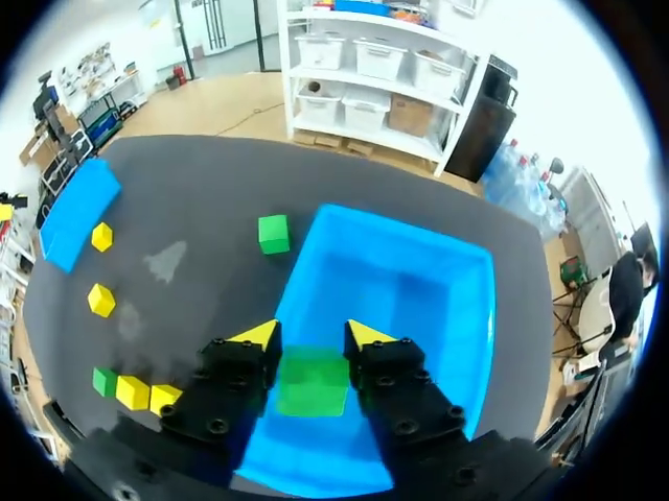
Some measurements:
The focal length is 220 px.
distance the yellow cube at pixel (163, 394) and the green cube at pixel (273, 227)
8.3 inches

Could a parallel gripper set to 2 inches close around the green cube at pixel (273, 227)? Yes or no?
yes

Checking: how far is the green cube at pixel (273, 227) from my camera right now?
8.9 inches

